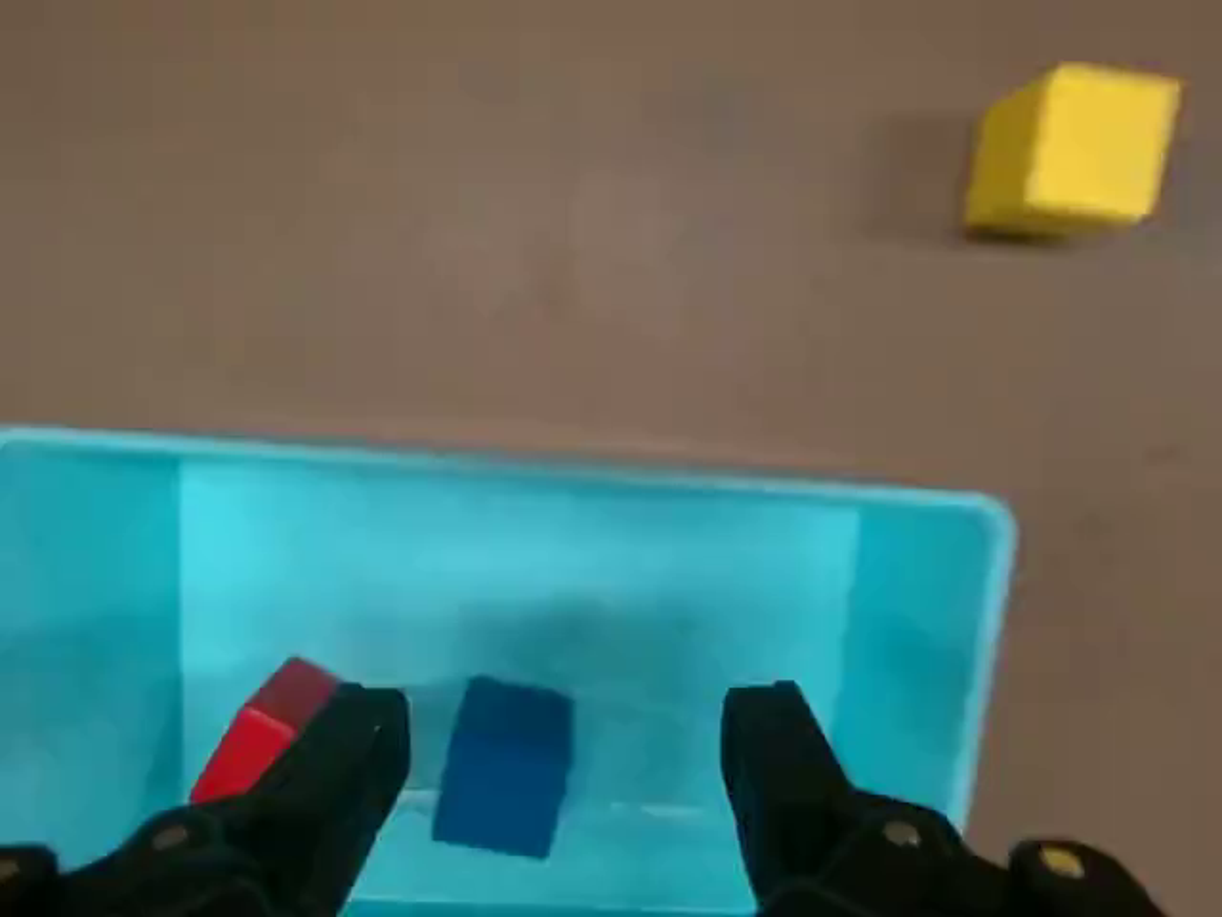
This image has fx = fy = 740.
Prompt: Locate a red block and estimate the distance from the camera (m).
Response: x=264, y=732, 0.277 metres

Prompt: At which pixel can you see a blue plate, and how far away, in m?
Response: I can't find the blue plate in this picture.

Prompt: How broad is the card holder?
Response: This photo doesn't show any card holder.

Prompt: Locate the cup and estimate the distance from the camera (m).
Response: I don't see the cup anywhere in the frame.

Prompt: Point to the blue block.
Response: x=503, y=763

